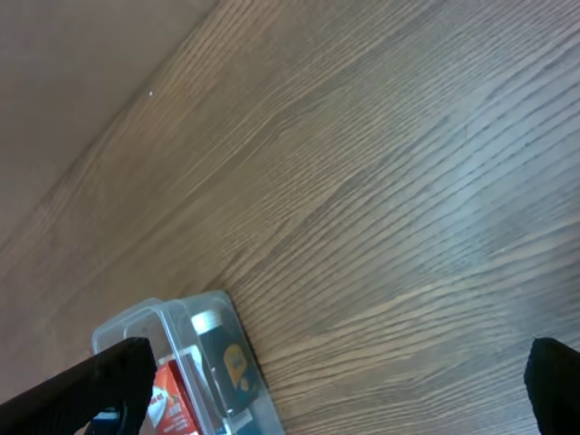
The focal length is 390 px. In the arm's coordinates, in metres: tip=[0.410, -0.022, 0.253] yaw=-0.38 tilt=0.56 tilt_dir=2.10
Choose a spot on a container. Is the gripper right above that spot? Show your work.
Container: pixel (191, 328)
Where the gripper would land: (476, 232)
Gap right in the picture ≈ -0.264 m
Gap up in the picture ≈ -0.108 m
Picture right, in the arm's axes = (cos(yaw), sin(yaw)) = (cos(-0.38), sin(-0.38)) = (0.929, -0.371)
Picture up, in the arm's axes = (-sin(yaw), cos(yaw)) = (0.371, 0.929)
Move = gap right * picture right + gap up * picture up = -0.264 * (0.929, -0.371) + (-0.108) * (0.371, 0.929) = (-0.285, -0.002) m
Goal = tip + move = (0.410, -0.022) + (-0.285, -0.002) = (0.125, -0.024) m
Length of the move = sqrt((-0.285)^2 + (-0.002)^2) = 0.285 m
Lined up (within 0.02 m)? 0.285 >= 0.02, so no
